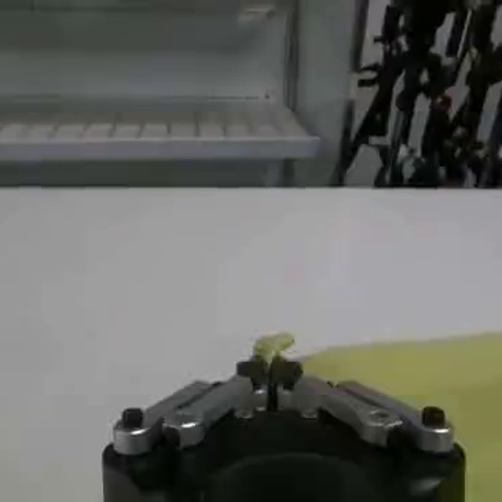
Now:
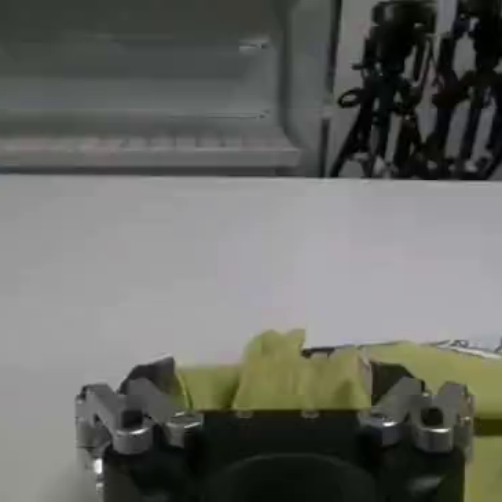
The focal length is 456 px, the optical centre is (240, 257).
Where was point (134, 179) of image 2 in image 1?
[121, 193]
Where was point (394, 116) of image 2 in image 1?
[421, 97]
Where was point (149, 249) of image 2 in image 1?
[140, 314]
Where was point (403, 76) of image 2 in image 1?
[433, 50]
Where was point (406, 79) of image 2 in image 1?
[436, 54]
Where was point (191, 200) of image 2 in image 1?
[196, 225]
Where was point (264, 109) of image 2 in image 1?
[270, 88]
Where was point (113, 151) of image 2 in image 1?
[99, 143]
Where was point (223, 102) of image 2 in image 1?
[224, 80]
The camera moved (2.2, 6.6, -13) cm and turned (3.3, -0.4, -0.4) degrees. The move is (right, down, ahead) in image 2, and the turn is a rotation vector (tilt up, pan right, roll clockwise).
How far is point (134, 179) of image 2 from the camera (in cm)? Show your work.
In image 1: (121, 193)
Lens distortion: small
Without the rotation = (121, 193) rotated by (-3.3, 0.4, 0.4) degrees = (126, 219)
Disparity in y = 219 - 179 = 40 px
Pixels from centre = 219 - 257 = -38 px
Depth = (focal length * move down - pixels from centre * move ahead) / disparity = (456 * 6.6 - (-38) * (-13)) / 40 = (3009.6 - 494) / 40 = 2515.6 / 40 = 62.9 cm
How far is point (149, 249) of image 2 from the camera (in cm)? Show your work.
In image 1: (140, 314)
Lens distortion: small
Without the rotation = (140, 314) rotated by (-3.3, 0.4, 0.4) degrees = (142, 340)
Disparity in y = 340 - 249 = 91 px
Pixels from centre = 340 - 257 = 83 px
Depth = (focal length * move down - pixels from centre * move ahead) / disparity = (456 * 6.6 - 83 * (-13)) / 91 = (3009.6 - (-1079)) / 91 = 4088.6 / 91 = 44.9 cm
